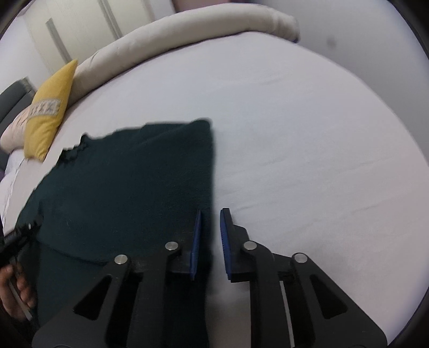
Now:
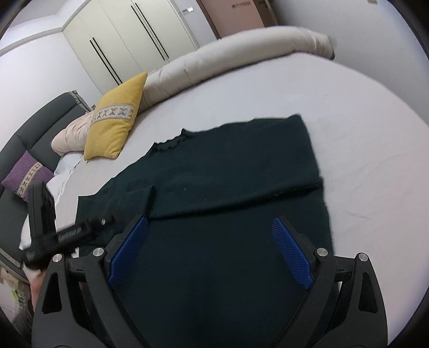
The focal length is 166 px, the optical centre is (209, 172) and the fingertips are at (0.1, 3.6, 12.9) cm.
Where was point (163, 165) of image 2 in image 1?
[62, 182]
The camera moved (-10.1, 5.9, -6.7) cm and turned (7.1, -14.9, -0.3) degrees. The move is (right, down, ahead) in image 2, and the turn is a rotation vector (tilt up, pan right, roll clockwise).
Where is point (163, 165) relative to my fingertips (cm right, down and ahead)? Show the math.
Match in image 1: (62, 182)
Lens distortion: too large to triangulate
Depth ≈ 30.5 cm
Right of the camera ≈ -8.7 cm
Down from the camera ≈ -1.4 cm
Offset = (right, down, depth) − fingertips = (-8.7, -1.4, 30.5) − (0.1, 3.6, 12.9) = (-8.8, -5.0, 17.6) cm
Would closing now pinch that exact spot? no
